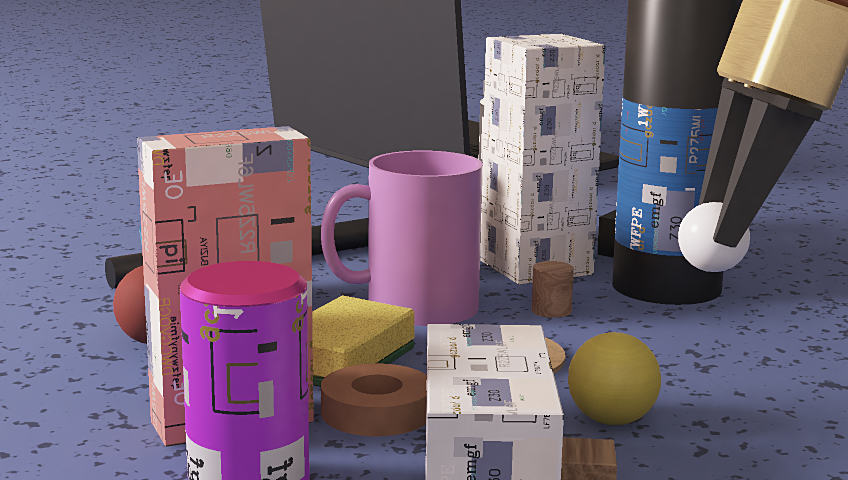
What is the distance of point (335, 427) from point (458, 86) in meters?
0.569

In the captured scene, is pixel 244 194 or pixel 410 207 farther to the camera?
pixel 410 207

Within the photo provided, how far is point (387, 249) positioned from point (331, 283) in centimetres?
11.4

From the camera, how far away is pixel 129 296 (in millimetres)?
904

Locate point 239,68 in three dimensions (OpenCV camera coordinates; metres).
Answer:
(-0.295, -0.275, 2.107)

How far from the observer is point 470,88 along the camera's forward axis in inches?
77.06

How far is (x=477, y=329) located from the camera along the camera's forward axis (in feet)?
2.445

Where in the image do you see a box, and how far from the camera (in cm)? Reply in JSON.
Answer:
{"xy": [541, 153], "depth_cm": 104.6}

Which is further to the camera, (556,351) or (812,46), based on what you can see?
(556,351)

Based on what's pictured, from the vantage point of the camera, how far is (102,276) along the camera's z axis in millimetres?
1078

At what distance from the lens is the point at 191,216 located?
0.741 metres

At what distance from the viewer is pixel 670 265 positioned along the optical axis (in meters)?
1.020

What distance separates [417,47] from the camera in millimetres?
1328

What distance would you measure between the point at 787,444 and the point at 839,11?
0.862 feet

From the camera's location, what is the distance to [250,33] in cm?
250.9

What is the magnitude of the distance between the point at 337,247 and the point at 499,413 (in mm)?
522

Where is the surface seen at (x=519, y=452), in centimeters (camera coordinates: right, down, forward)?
(4.6, 10.3, 64.1)

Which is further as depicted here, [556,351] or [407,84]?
[407,84]
